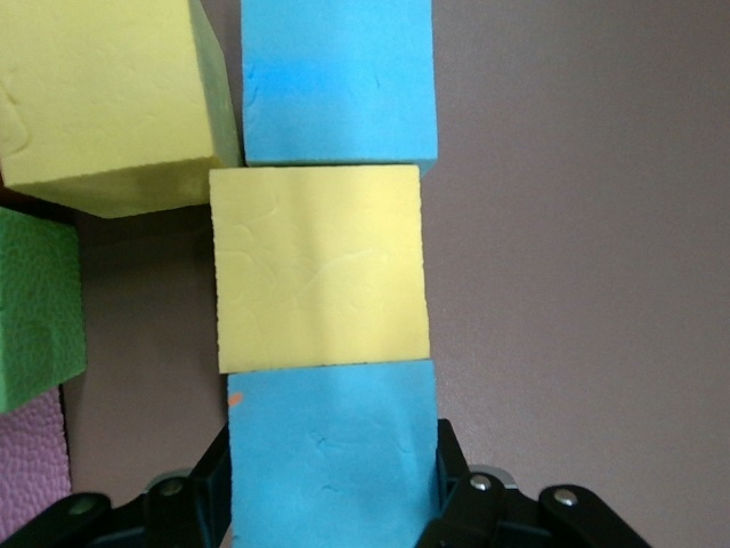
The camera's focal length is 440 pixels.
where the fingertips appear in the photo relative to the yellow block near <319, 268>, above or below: below
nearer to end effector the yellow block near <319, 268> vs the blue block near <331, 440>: blue block
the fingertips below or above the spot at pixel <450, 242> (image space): below
